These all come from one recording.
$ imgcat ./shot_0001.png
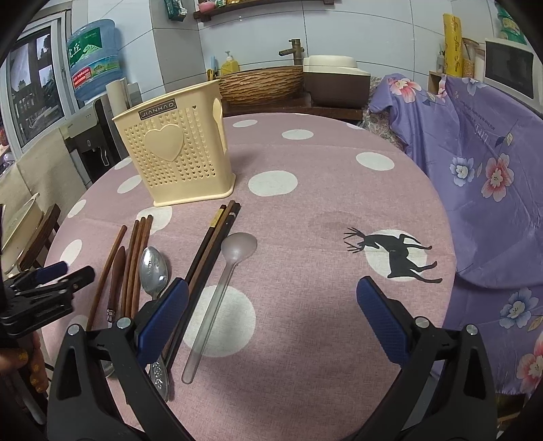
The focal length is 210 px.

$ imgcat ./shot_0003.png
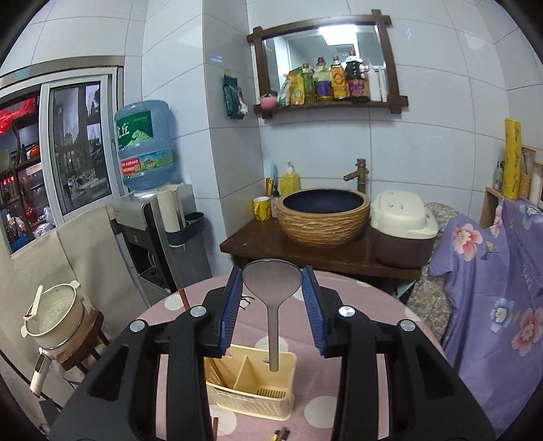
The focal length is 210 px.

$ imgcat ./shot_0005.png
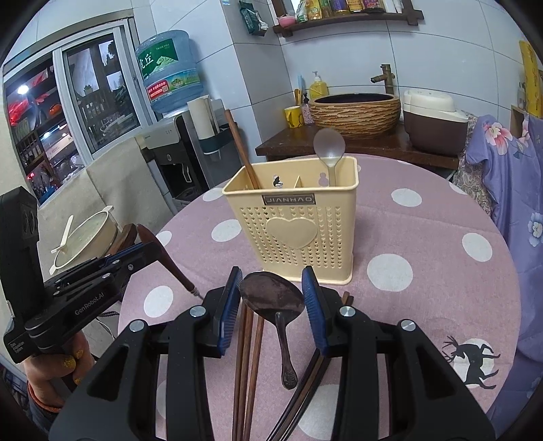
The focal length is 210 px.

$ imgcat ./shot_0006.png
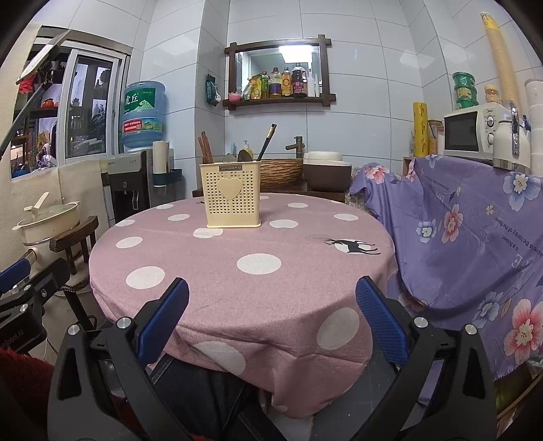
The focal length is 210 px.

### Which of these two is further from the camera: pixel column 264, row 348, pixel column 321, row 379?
Pixel column 321, row 379

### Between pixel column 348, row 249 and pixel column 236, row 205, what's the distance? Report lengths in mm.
266 mm

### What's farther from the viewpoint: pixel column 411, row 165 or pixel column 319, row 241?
Pixel column 411, row 165

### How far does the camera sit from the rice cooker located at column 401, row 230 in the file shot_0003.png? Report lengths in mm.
501 mm

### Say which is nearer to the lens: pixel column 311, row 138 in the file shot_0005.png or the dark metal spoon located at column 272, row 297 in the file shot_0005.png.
The dark metal spoon located at column 272, row 297 in the file shot_0005.png

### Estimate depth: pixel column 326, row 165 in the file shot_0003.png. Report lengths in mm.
1007 mm

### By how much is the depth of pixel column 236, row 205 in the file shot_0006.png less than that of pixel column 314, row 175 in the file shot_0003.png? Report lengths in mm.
576 mm

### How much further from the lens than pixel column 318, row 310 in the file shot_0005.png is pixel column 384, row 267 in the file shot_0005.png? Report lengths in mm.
181 mm

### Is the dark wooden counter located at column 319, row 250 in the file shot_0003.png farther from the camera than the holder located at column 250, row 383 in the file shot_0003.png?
Yes

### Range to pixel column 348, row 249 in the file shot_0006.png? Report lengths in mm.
366 mm

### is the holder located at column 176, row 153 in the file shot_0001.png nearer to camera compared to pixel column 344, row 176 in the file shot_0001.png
Yes

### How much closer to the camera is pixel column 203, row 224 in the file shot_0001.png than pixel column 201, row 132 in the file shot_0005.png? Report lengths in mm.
476 mm

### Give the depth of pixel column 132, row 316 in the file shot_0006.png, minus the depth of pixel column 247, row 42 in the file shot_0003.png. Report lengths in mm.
-665 mm

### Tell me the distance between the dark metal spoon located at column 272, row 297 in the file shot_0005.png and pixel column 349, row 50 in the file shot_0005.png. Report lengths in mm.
1130 mm

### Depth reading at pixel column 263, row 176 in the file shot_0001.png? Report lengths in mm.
314 mm

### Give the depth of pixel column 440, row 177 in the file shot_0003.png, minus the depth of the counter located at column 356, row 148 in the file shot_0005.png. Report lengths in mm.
139 mm

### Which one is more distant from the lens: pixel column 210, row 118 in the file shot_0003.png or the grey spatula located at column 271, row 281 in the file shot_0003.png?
Pixel column 210, row 118 in the file shot_0003.png

